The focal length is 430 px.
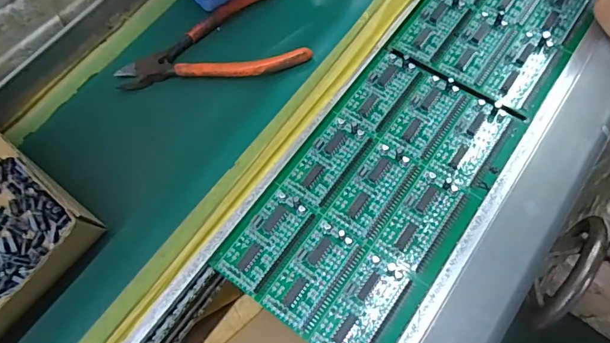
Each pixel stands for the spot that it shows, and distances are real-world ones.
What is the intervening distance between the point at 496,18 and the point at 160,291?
32.1cm

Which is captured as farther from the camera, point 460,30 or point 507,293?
point 460,30

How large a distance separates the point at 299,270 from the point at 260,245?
3.1 centimetres

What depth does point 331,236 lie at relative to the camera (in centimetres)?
28.3

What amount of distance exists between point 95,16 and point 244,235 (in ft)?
0.725

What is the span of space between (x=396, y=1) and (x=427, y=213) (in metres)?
0.175

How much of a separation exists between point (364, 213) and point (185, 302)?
0.130 metres

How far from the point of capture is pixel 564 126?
0.917ft

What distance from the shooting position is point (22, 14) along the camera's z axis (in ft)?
1.392

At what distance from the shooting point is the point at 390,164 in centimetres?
29.7

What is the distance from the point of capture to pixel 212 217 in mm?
288

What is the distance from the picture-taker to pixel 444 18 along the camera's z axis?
1.124 feet

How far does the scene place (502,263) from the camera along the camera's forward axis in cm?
25.1

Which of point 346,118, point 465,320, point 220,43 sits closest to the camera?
point 465,320

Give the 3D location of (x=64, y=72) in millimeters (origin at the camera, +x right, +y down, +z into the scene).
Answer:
(-193, -80, 358)

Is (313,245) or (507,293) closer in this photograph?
(507,293)

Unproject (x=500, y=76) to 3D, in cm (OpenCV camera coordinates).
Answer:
(14.9, -7.2, 31.4)

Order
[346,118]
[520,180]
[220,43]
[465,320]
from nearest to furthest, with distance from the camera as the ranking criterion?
[465,320], [520,180], [346,118], [220,43]

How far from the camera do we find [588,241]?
0.288 meters

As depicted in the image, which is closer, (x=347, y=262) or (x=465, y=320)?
(x=465, y=320)

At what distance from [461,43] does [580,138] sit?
116mm

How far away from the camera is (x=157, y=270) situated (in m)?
0.277

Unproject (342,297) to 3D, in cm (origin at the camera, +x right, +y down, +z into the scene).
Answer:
(2.4, 7.9, 26.6)
